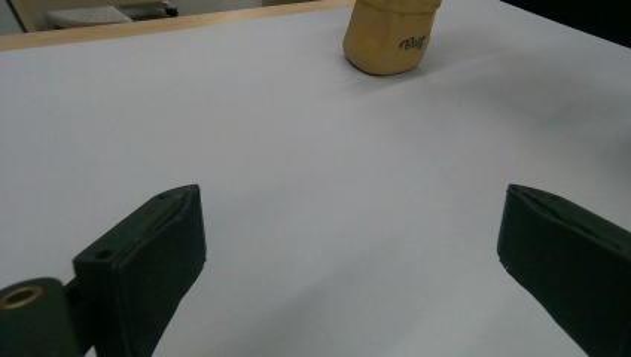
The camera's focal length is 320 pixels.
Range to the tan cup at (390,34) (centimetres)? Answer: 28.9 centimetres.
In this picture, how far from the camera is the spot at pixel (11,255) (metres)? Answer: 0.153 metres.
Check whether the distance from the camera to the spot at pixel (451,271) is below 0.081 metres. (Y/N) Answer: N.
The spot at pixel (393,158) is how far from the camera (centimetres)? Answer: 23.2 centimetres.
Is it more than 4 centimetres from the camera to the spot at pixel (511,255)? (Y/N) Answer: Y.
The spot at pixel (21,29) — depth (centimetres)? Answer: 102.3 centimetres.
